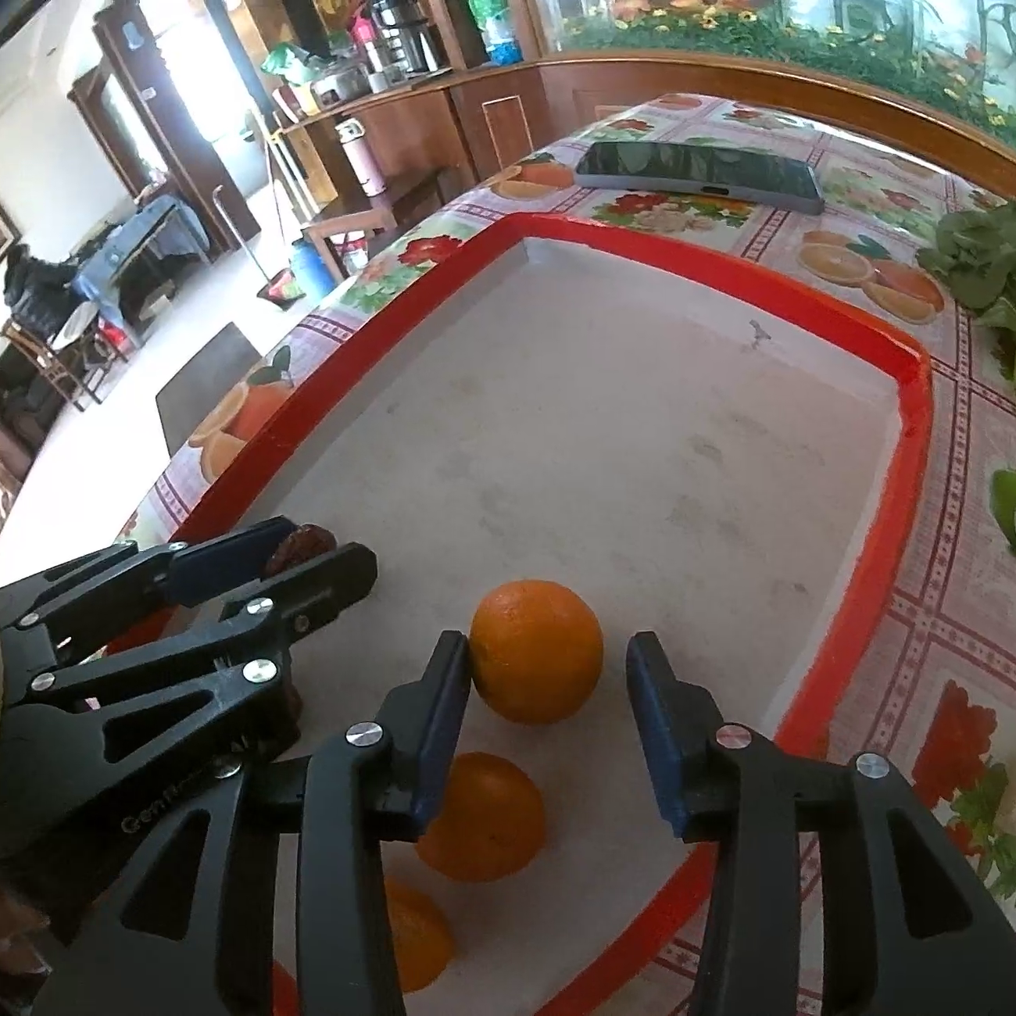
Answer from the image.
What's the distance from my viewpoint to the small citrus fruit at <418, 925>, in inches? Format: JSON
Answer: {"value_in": 3.2}
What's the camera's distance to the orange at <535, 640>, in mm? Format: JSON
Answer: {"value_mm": 104}
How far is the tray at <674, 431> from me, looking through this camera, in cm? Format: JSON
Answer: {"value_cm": 15.8}
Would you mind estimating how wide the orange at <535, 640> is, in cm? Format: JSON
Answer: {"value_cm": 3.1}
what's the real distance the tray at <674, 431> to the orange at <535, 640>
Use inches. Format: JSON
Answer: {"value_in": 3.6}
